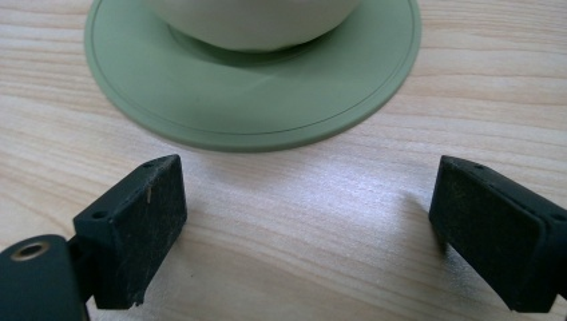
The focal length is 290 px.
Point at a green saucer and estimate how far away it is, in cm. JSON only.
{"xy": [221, 99], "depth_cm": 11.6}
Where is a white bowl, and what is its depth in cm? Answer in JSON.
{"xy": [238, 24], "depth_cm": 9.2}
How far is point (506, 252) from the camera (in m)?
0.063
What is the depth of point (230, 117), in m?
0.113
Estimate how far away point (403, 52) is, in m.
0.130
